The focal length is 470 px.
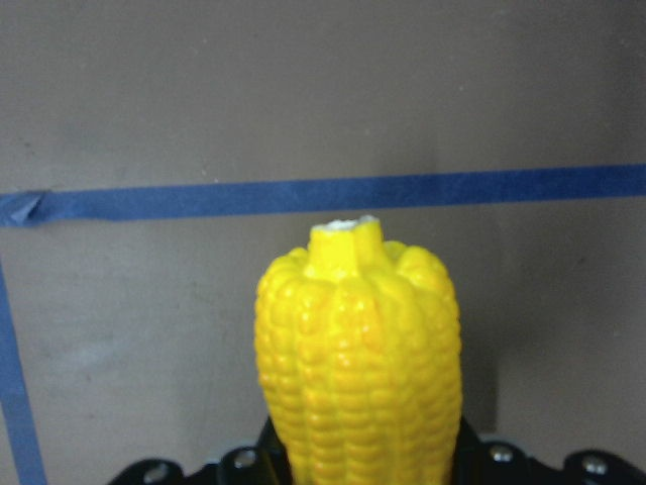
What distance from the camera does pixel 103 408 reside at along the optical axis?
16.2cm

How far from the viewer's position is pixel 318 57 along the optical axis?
13.5 centimetres

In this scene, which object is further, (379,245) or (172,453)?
(172,453)

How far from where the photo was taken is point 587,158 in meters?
0.143

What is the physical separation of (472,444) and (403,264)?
0.155 ft

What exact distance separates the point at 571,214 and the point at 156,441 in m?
0.159

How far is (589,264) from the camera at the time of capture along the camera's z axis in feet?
0.498

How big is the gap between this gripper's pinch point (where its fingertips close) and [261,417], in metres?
0.034

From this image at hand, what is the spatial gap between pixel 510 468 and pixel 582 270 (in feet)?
0.249

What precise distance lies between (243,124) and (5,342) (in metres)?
0.108

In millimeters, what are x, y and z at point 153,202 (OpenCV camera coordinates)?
(-52, -13, 144)

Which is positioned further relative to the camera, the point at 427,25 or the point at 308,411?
the point at 427,25

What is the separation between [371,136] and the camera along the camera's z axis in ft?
0.461

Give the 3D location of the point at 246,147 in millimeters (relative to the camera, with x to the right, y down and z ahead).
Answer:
(-23, -29, 141)

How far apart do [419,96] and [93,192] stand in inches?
4.04

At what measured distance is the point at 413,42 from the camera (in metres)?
0.134

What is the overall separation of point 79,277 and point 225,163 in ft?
0.198

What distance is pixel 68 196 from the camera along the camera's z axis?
0.143m

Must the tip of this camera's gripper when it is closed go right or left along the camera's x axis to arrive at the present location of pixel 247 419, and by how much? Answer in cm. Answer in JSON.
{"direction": "left", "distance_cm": 3.9}

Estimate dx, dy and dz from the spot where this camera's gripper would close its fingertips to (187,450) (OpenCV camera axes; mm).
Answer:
(-61, 15, 6)

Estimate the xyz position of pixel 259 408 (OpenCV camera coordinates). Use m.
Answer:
(-0.022, 0.057, 0.163)

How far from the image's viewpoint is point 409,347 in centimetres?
9.9

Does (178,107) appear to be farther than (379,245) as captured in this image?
Yes

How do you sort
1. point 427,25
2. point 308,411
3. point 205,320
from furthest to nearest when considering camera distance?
point 205,320 > point 427,25 > point 308,411

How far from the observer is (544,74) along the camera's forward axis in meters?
0.137

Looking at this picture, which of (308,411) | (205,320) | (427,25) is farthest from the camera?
(205,320)
